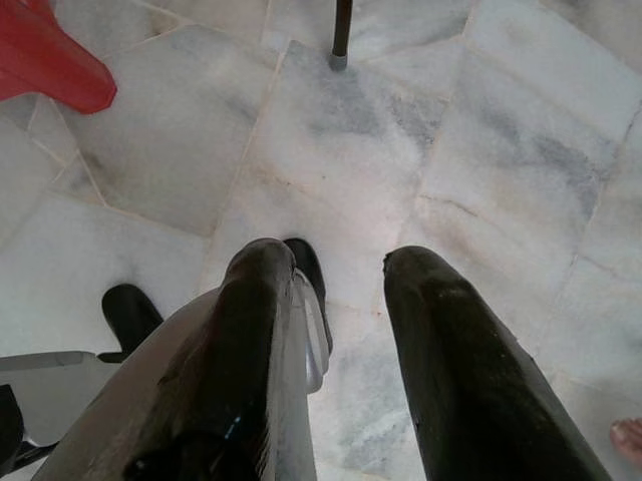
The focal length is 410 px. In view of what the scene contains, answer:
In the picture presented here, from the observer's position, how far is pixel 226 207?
0.619m

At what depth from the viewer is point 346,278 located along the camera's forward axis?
0.629m

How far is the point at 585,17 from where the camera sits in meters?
0.626

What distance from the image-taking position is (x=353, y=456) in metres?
0.641

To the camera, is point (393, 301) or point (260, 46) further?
point (260, 46)

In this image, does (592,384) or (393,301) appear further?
(592,384)

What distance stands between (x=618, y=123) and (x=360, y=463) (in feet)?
2.227

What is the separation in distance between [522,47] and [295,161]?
39.7 cm

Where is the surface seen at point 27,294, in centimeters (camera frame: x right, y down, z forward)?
(-43.6, 8.6, 61.4)

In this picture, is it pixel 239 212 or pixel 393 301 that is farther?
pixel 239 212

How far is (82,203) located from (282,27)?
1.327 feet

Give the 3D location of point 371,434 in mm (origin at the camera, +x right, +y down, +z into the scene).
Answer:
(88, 313, 639)

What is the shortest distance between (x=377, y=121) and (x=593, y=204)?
37.1 centimetres

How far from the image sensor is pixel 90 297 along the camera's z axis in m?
0.616

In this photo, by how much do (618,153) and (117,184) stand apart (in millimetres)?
785

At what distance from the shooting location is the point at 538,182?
63.4 cm

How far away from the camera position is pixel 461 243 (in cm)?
63.3

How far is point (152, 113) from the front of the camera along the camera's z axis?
61.3 cm

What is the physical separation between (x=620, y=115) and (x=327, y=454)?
2.334ft

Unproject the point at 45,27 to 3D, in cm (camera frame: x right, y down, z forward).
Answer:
(-32.1, -25.0, 48.3)

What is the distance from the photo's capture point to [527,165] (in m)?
0.632
